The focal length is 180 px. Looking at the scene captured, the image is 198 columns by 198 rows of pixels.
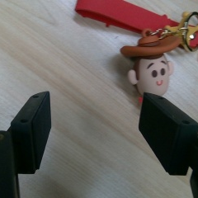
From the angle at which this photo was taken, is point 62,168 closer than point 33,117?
No

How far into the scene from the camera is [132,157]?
0.153m

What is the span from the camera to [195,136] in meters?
0.075

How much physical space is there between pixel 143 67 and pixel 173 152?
71mm

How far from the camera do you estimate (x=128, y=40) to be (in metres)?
0.151

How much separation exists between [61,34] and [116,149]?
0.341 feet

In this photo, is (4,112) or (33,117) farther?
(4,112)

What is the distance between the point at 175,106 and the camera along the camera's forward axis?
88 mm

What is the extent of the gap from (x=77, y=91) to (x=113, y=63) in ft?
0.125

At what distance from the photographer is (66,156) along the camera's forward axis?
14.3 cm

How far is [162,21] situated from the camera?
14.7cm

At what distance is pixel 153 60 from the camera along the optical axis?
0.427 feet

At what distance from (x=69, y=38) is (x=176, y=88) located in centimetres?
9.9

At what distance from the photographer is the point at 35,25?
0.138 meters

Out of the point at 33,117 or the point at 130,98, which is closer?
the point at 33,117

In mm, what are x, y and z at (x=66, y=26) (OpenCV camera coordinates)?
(-26, -59, 142)

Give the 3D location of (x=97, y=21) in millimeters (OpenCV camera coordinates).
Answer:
(-1, -64, 147)

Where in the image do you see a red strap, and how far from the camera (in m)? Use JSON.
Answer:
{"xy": [120, 14], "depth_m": 0.138}
